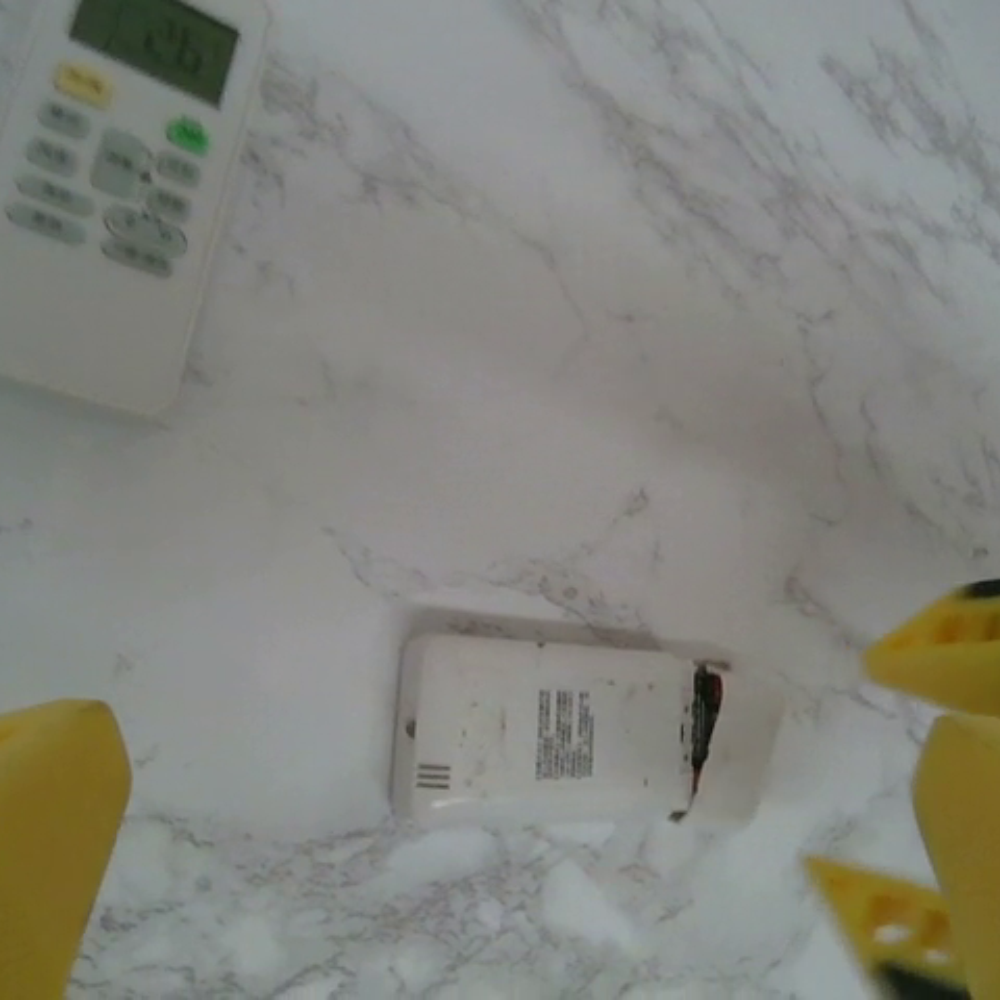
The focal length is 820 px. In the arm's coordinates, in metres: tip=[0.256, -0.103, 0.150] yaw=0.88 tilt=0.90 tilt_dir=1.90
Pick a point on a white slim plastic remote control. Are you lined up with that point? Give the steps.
White slim plastic remote control: at (96, 203)
Spot straight below the gripper: (225, 705)
Error right in the image ≈ -0.045 m
Error up in the image ≈ 0.121 m
Image right, in the arm's axes = (cos(yaw), sin(yaw)) = (cos(0.88), sin(0.88)) = (0.637, 0.771)
Image up, in the arm's axes = (-sin(yaw), cos(yaw)) = (-0.771, 0.637)
Move = error right × image right + error up × image up = -0.045 × (0.637, 0.771) + 0.121 × (-0.771, 0.637) = (-0.122, 0.042) m
Target = tip + move = (0.256, -0.103) + (-0.122, 0.042) = (0.134, -0.061) m
Distance to move = √((-0.122)² + 0.042²) = 0.129 m
Lined up (within 0.02 m)? 0.129 ≥ 0.02, so no
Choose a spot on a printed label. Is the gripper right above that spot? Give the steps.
Printed label: at (565, 738)
Spot straight below the gripper: (225, 705)
Error right in the image ≈ 0.095 m
Error up in the image ≈ -0.010 m
Image right, in the arm's axes = (cos(yaw), sin(yaw)) = (cos(0.88), sin(0.88)) = (0.637, 0.771)
Image up, in the arm's axes = (-sin(yaw), cos(yaw)) = (-0.771, 0.637)
Move = error right × image right + error up × image up = 0.095 × (0.637, 0.771) + (-0.010) × (-0.771, 0.637) = (0.068, 0.067) m
Target = tip + move = (0.256, -0.103) + (0.068, 0.067) = (0.324, -0.036) m
Distance to move = √(0.068² + 0.067²) = 0.095 m
Lined up (within 0.02 m)? 0.095 ≥ 0.02, so no
